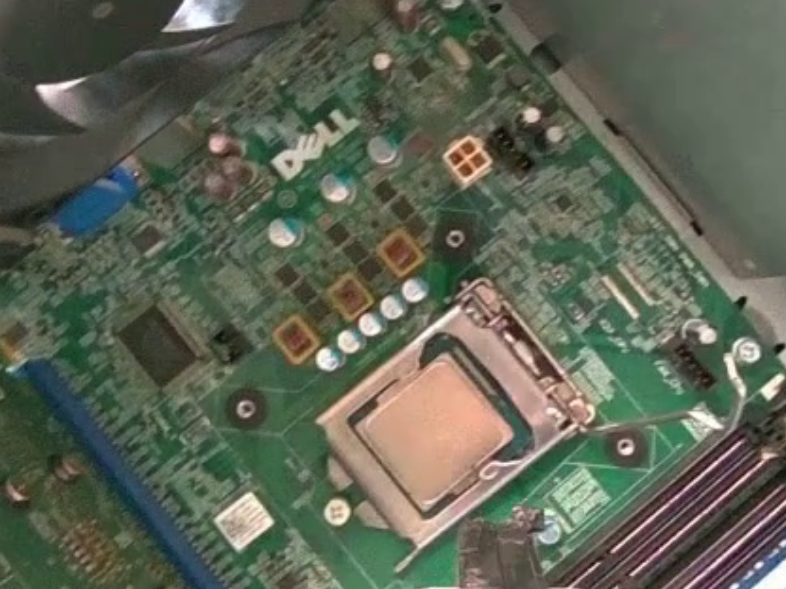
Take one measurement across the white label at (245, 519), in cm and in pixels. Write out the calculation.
Physical size: about 1.3 cm
Opposite edges: (226, 535), (263, 506)
Size in pixels = sqrt((263 - 226)^2 + (535 - 506)^2) = 47 px
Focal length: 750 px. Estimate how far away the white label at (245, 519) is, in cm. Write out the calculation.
Distance from the camera = focal length * physical size / size in pixels = 750 * 1.3 / 47 = 20.7 cm
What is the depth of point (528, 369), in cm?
20.7
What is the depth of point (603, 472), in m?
0.209
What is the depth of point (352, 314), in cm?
20.2
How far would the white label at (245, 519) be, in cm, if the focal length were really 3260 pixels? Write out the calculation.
Distance from the camera = focal length * physical size / size in pixels = 3260 * 1.3 / 47 = 90.2 cm
